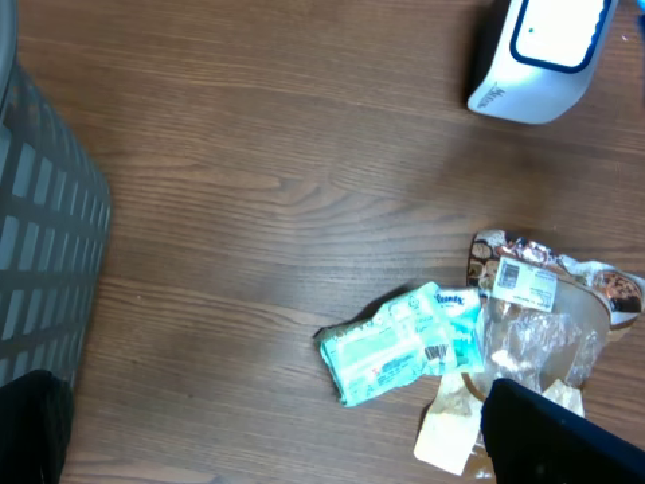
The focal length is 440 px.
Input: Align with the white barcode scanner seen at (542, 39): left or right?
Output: Right.
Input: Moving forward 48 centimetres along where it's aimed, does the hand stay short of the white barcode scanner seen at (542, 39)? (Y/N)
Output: N.
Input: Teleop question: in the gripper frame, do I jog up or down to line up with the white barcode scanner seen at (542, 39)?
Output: Up.
